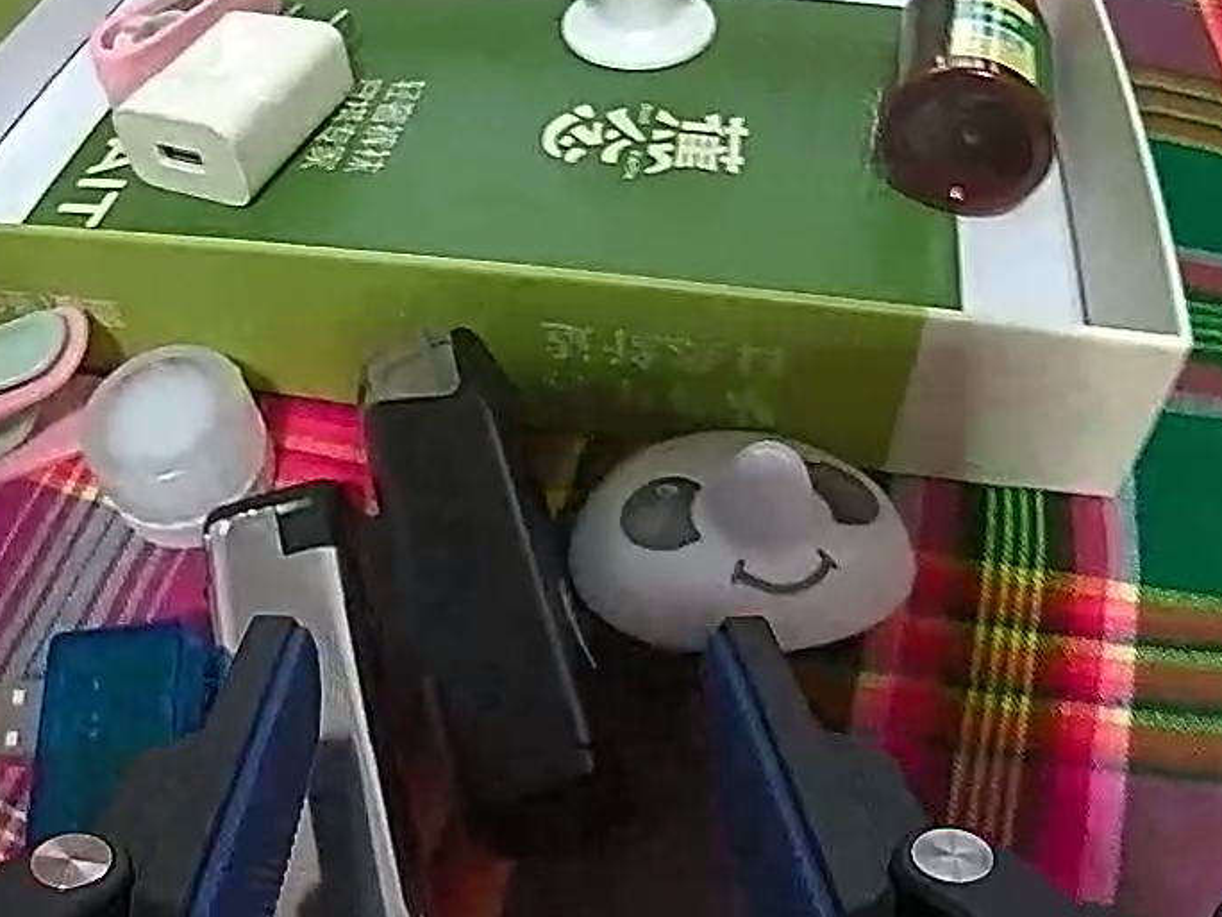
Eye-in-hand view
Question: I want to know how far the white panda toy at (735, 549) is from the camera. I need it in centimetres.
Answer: 12.8 cm

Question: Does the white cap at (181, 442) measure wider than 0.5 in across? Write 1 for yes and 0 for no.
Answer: 1

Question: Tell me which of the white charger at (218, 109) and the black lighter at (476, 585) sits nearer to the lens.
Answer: The black lighter

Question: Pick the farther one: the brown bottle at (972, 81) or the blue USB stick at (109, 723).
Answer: The brown bottle

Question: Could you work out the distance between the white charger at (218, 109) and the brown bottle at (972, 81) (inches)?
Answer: 5.4 in

